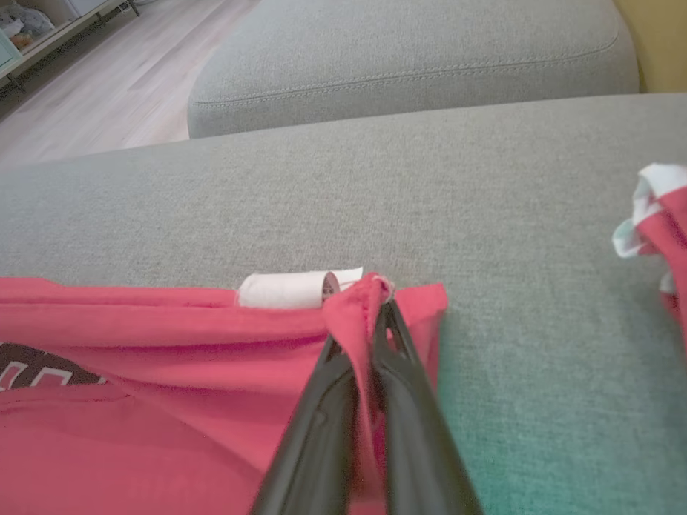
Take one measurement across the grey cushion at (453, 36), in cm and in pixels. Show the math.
Real span ≈ 49.4 cm
Opposite edges: (207, 62), (621, 20)
Apparent span = sqrt((621 - 207)^2 + (62 - 20)^2) = 416 px
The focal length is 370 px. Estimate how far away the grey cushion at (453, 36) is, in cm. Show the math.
Distance = focal length * real span / apparent span = 370 * 49.4 / 416 = 43.9 cm
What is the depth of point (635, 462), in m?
0.11
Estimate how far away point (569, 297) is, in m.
0.14
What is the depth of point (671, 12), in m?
0.33
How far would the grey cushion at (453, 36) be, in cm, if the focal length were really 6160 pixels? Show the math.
Distance = focal length * real span / apparent span = 6160 * 49.4 / 416 = 731.5 cm
